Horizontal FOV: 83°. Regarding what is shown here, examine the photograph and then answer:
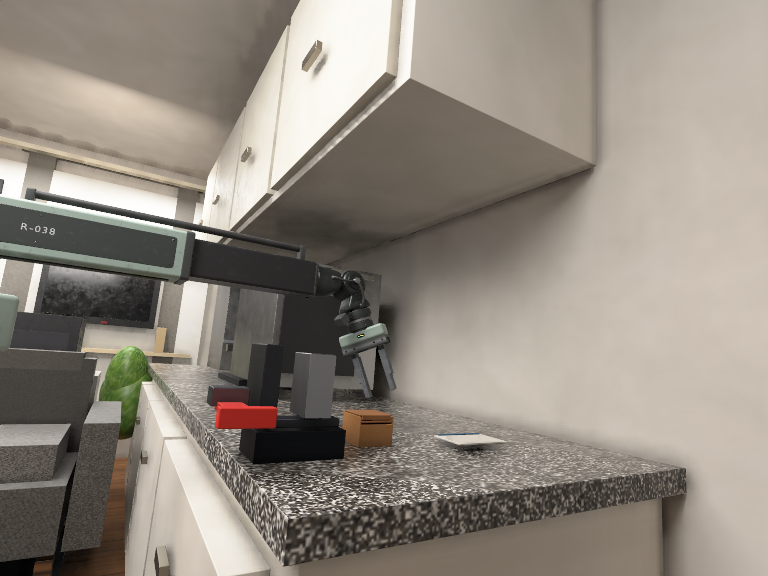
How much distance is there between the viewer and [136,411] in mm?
3020

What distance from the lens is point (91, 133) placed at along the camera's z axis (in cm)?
368.9

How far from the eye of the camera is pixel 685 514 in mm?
898

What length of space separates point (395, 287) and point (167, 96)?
7.602 ft

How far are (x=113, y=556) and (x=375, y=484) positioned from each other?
7.521 ft

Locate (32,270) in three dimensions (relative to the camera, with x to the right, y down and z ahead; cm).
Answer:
(-300.1, -14.9, 368.1)

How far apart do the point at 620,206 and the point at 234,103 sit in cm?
279.6

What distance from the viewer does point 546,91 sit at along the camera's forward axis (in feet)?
3.656

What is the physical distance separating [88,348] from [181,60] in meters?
2.597

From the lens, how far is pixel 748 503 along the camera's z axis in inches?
32.04

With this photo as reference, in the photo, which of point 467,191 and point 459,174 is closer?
point 459,174

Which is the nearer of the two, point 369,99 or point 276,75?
point 369,99

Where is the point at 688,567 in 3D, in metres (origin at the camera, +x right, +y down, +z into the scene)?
(0.622, 0.571, 0.880)

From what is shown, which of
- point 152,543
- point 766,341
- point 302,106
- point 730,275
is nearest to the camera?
point 766,341

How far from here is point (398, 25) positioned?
0.947 meters

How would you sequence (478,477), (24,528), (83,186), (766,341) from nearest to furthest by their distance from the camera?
(478,477) → (766,341) → (24,528) → (83,186)

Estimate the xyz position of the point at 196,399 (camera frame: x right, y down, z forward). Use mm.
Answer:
(-615, 366, 1415)

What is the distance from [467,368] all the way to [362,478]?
3.057 feet

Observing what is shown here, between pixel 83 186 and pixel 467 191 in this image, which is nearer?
pixel 467 191

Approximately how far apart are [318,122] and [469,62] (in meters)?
0.475

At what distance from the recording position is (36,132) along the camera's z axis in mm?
3748

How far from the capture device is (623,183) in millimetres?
1122

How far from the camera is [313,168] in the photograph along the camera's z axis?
1.354 metres
